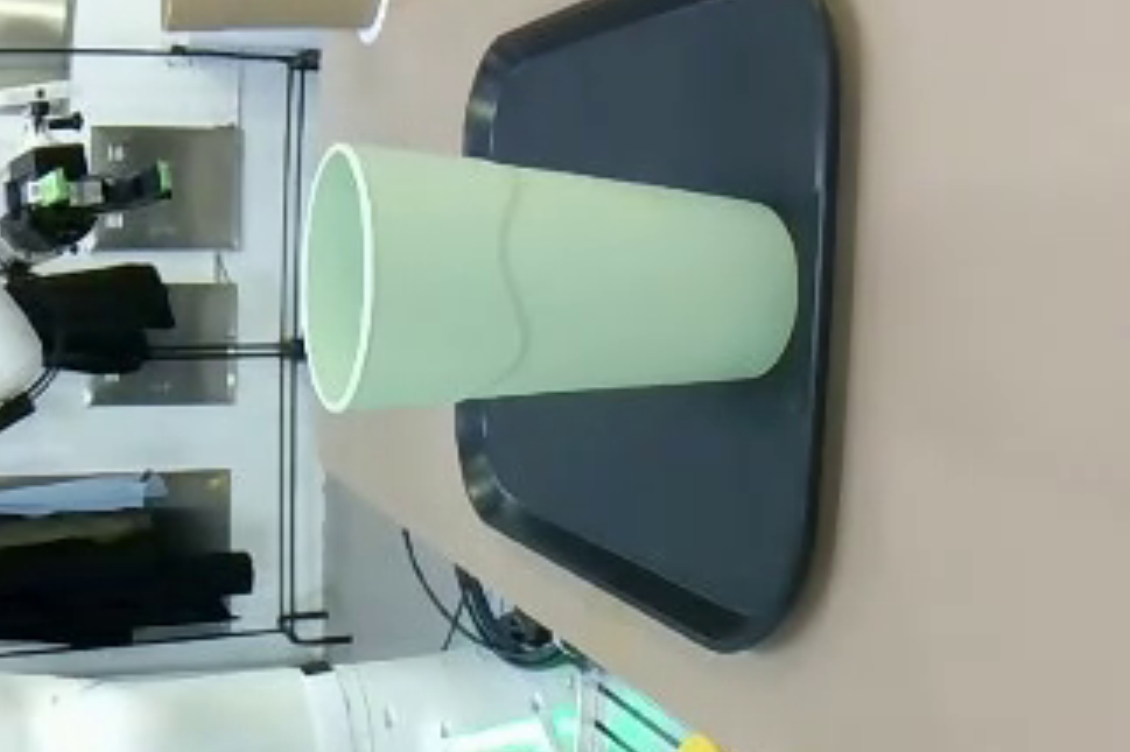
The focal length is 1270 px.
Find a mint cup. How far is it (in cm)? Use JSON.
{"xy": [463, 281], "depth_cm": 37.4}
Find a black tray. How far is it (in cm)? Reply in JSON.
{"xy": [694, 75], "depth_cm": 48.3}
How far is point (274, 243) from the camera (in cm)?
410.3
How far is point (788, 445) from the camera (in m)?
0.44
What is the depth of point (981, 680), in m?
0.36
